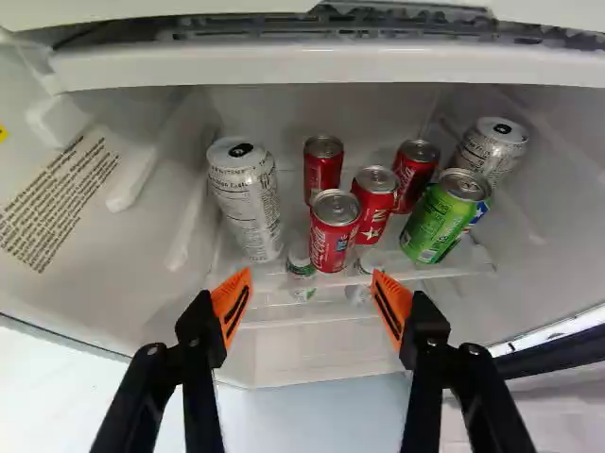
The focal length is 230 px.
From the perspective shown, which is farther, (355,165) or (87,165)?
(355,165)

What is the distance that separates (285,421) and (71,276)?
553mm

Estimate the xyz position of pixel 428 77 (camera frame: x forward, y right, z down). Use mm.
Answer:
(120, 63, -85)

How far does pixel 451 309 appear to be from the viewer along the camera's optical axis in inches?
16.07

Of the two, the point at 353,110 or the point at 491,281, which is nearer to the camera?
the point at 491,281

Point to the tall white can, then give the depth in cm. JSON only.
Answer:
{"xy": [248, 203], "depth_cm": 22.4}

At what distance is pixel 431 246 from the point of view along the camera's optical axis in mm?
280

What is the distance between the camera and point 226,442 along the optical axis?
0.475m

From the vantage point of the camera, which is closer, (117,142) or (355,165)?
(117,142)

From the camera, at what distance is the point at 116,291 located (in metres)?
0.152

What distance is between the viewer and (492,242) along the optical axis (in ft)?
1.009

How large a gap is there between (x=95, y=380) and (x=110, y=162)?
680 mm

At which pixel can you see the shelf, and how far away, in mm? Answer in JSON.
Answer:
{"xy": [454, 260], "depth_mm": 317}

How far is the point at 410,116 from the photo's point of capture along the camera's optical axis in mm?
409

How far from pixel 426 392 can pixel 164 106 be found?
29.5 cm

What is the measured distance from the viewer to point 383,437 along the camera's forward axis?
1.615 ft

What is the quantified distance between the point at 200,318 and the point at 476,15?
0.660 feet

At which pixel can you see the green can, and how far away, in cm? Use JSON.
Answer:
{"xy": [439, 220], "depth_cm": 25.0}

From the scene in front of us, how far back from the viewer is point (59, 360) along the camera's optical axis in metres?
0.556

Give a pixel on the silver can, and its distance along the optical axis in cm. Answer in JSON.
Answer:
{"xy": [490, 148], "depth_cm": 23.5}

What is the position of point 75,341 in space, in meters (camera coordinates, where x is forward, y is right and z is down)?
(0.136, -0.147, 0.066)
